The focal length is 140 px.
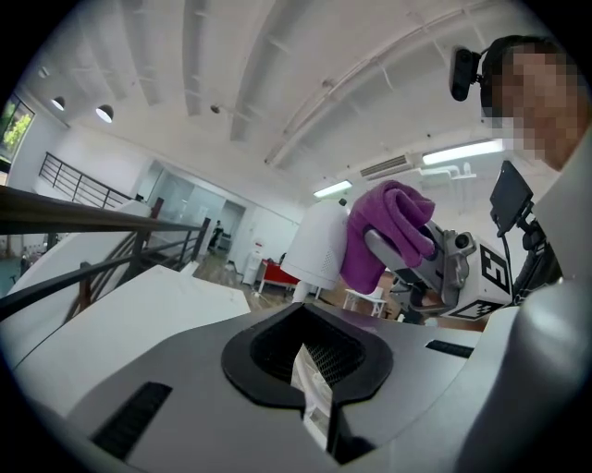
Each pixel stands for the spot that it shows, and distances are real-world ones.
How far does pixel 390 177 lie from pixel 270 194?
3.288 meters

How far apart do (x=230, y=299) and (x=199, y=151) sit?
4.407 m

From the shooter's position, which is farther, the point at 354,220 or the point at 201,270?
the point at 201,270

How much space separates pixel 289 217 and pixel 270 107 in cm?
304.7

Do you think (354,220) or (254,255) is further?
(254,255)

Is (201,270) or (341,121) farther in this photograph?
(201,270)

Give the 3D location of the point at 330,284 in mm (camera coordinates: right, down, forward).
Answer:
(35, 59, 159)

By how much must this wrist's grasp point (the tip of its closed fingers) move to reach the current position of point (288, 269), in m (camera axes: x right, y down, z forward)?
(-0.024, -0.011, 0.055)

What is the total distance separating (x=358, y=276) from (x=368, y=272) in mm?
15

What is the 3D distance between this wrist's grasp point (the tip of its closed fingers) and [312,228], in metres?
0.081

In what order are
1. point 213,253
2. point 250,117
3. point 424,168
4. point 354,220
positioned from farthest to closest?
1. point 213,253
2. point 250,117
3. point 424,168
4. point 354,220

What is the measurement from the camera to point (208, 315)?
1.639ft

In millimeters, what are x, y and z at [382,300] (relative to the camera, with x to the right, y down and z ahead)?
(1781, 1468, 2659)

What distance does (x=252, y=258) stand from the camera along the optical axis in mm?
3518

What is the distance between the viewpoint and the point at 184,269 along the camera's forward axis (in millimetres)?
2269

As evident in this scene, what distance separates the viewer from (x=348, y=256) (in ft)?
0.549

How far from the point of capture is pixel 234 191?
3.702m

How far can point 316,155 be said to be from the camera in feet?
10.364

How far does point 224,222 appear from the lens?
565.6cm

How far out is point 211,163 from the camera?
131.50 inches

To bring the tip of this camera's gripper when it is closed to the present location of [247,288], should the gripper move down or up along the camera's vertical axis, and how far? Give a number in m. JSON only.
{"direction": "down", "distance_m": 1.281}

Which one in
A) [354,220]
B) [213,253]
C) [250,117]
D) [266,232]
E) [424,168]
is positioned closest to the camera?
[354,220]

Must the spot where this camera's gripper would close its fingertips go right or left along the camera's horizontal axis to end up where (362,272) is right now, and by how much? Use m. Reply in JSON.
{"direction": "right", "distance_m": 0.067}

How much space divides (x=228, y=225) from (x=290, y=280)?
394.2 cm

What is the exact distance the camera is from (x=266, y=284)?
4218 millimetres

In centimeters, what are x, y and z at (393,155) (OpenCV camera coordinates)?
(179.0, -153.1, 222.2)

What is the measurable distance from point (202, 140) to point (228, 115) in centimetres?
127.0
